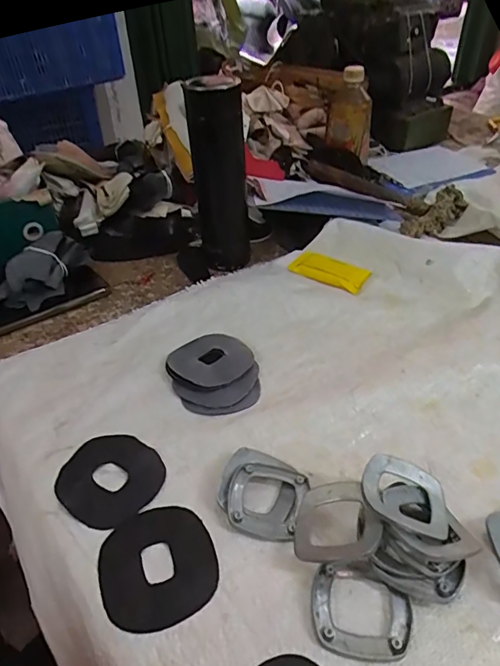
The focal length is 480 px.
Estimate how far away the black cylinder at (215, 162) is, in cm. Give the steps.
Edges: (210, 75), (234, 270)
True span: about 24.5 cm
Span in pixels = sqrt((234 - 210)^2 + (270 - 75)^2) = 196 px
Distance = focal length * true span / span in pixels = 480 * 24.5 / 196 = 60.0 cm
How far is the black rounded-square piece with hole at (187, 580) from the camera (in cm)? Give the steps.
Edges: (156, 508), (156, 632)
True span: about 8.6 cm
Span in pixels = 632 - 508 = 124 px
Distance = focal length * true span / span in pixels = 480 * 8.6 / 124 = 33.3 cm
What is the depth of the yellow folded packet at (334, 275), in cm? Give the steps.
Edges: (295, 259), (364, 283)
True span: about 9.4 cm
Span in pixels = sqrt((364 - 295)^2 + (283 - 259)^2) = 73 px
Distance = focal length * true span / span in pixels = 480 * 9.4 / 73 = 61.8 cm
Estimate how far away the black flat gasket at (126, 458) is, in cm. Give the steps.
Edges: (71, 515), (151, 447)
True span: about 8.4 cm
Span in pixels = sqrt((151 - 71)^2 + (515 - 447)^2) = 105 px
Distance = focal length * true span / span in pixels = 480 * 8.4 / 105 = 38.4 cm
